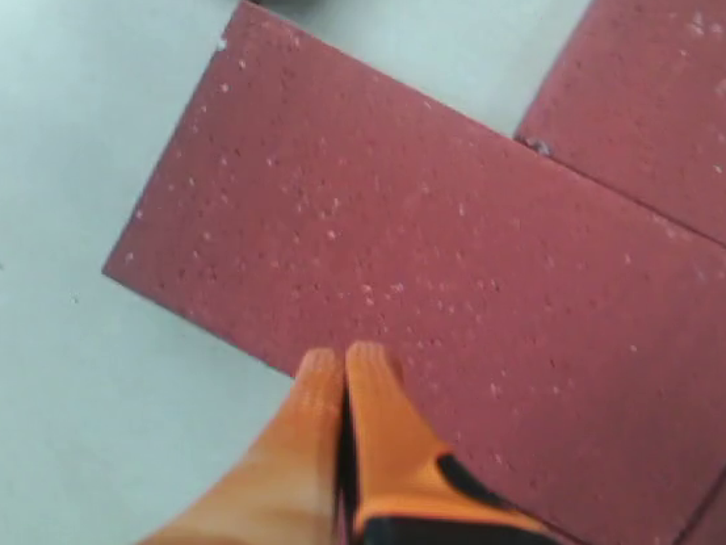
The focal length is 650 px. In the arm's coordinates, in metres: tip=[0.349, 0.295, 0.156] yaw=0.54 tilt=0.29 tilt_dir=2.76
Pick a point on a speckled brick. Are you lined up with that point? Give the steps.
Speckled brick: at (458, 277)
Spot straight below the gripper: (401, 268)
Offset right in the picture ≈ 0.020 m
Offset up in the picture ≈ -0.003 m
Picture right, in the arm's axes = (cos(yaw), sin(yaw)) = (cos(0.54), sin(0.54)) = (0.858, 0.514)
Picture up, in the arm's axes = (-sin(yaw), cos(yaw)) = (-0.514, 0.858)
Move = offset right × picture right + offset up × picture up = 0.020 × (0.858, 0.514) + (-0.003) × (-0.514, 0.858) = (0.019, 0.008) m
New position = tip + move = (0.349, 0.295) + (0.019, 0.008) = (0.368, 0.303) m
Length of the move = √(0.019² + 0.008²) = 0.021 m
Lined up (within 0.02 m)? 0.021 ≥ 0.02, so no
